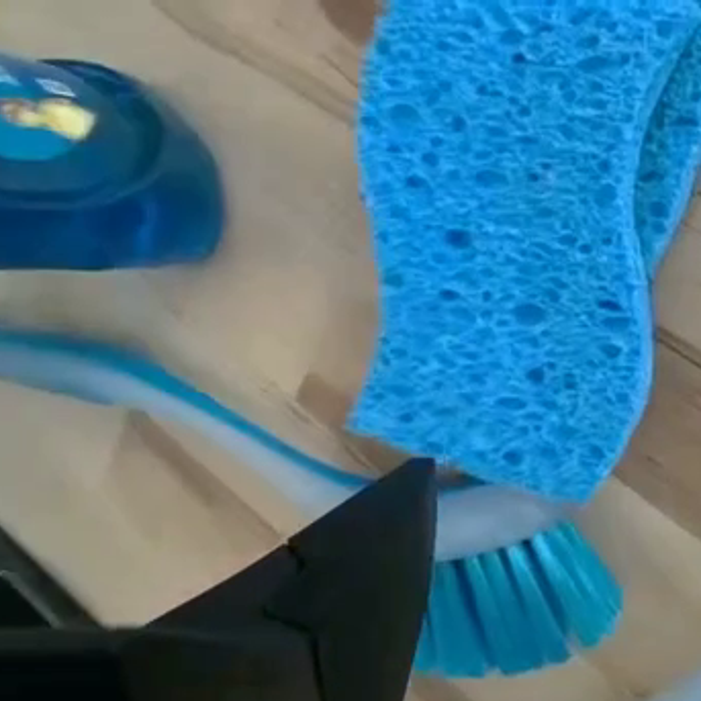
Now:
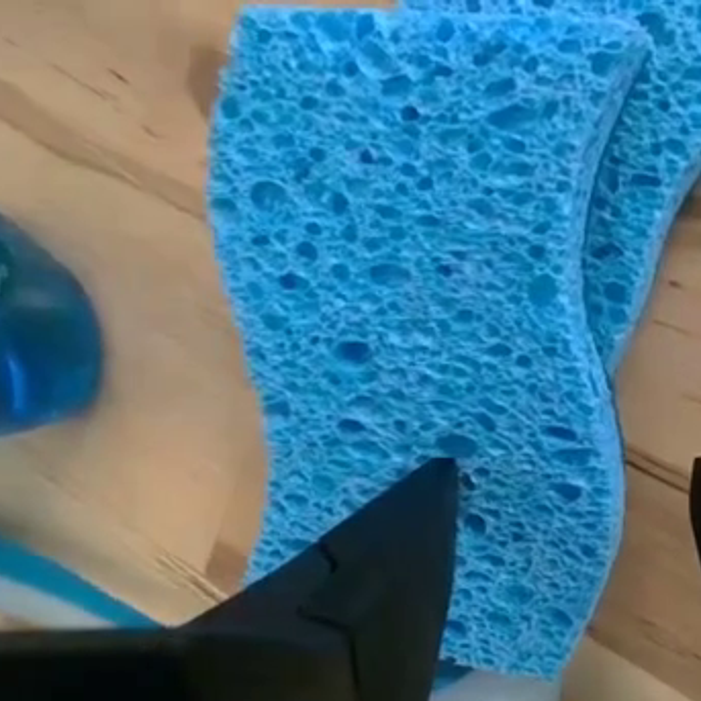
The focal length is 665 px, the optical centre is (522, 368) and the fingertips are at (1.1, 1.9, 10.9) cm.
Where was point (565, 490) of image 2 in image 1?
[609, 350]
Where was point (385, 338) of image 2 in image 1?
[482, 227]
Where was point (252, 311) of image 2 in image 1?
[382, 203]
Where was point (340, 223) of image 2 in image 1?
[457, 139]
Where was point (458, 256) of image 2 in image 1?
[545, 167]
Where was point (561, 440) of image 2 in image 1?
[609, 311]
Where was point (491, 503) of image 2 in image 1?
[551, 358]
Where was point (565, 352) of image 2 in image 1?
[618, 242]
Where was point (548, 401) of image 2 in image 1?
[602, 280]
